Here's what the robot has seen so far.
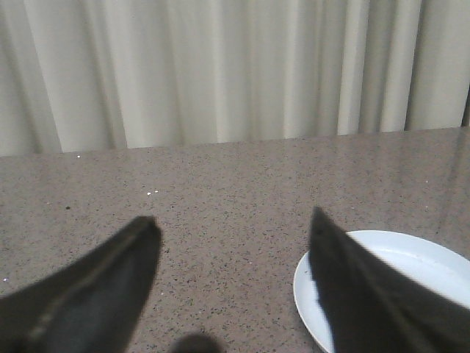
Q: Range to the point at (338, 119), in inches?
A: About 28.6 inches.
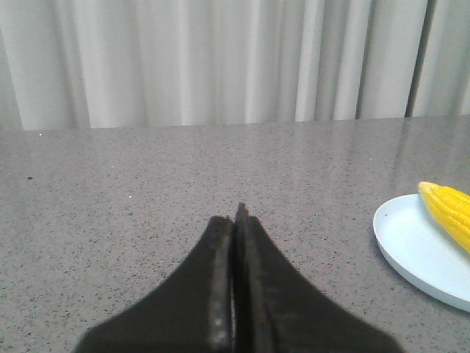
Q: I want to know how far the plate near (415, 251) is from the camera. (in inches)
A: The depth is 14.9 inches.
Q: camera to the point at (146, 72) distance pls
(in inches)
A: Maybe 28.2 inches.
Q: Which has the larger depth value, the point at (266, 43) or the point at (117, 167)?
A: I'd go with the point at (266, 43).
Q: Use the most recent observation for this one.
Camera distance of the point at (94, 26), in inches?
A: 25.6 inches from the camera.
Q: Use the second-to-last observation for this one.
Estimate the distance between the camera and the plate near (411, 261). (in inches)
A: Around 15.2 inches.
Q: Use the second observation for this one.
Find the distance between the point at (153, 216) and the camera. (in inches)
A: Approximately 17.4 inches.
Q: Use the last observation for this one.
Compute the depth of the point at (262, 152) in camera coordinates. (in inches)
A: The depth is 24.6 inches.
